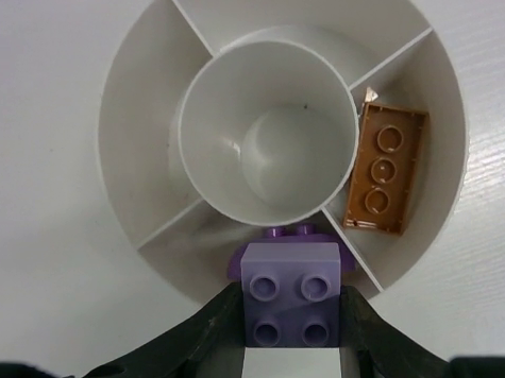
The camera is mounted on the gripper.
### Which edge should a side-to-side scan start from, left or right, if the purple lego at (289, 279) is meant to come ahead of the orange lego at (391, 138)?
1. left 2. right
1.

### The arm nudges the orange lego at (391, 138) directly toward the purple lego at (289, 279). In which image direction does the orange lego at (391, 138) move, right or left?
1. right 2. left
2.

